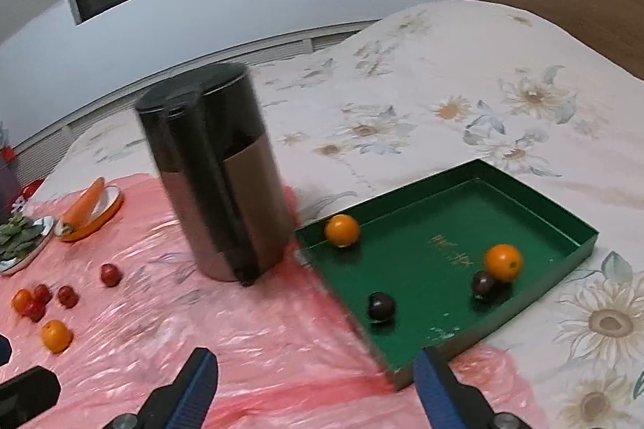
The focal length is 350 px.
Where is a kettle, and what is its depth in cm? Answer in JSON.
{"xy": [201, 120], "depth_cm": 24.6}
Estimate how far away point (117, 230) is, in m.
0.535
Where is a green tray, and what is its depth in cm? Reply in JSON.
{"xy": [427, 234], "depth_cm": 40.2}
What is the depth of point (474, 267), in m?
0.349
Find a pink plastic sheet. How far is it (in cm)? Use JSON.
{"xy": [305, 408], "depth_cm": 25.5}
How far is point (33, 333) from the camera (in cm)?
38.7
